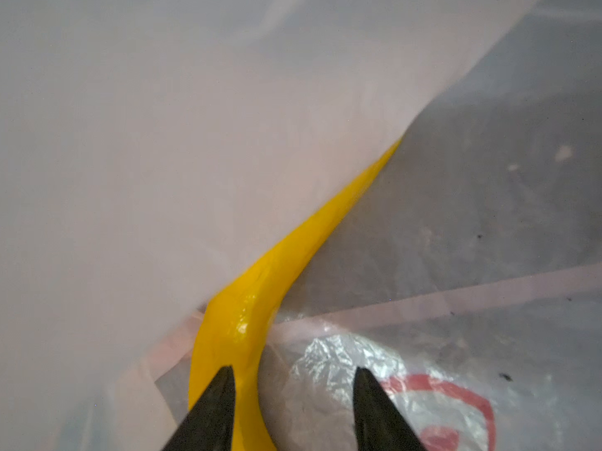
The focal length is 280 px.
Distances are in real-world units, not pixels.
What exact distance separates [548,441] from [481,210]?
0.286 feet

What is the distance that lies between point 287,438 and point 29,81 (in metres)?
0.26

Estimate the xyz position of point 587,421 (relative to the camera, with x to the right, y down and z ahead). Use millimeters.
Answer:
(107, 68, 107)

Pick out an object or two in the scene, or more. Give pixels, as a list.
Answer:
- banana [259,300]

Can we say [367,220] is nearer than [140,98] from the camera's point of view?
Yes

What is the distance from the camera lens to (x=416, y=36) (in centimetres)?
11.5

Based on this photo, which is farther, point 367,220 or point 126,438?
point 126,438

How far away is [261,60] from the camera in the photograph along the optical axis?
133 mm

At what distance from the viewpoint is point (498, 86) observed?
10.9cm

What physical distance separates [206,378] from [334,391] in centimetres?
5.9

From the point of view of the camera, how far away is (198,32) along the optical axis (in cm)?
14.2

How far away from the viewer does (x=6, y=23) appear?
180 millimetres

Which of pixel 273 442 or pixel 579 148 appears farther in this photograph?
pixel 273 442

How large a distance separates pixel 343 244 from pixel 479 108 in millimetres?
75

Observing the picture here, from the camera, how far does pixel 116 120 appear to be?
0.16 metres

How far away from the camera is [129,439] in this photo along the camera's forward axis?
0.17m

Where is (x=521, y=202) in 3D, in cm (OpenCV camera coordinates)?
(8.5, -0.8, 10.9)

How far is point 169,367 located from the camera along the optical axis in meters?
0.15
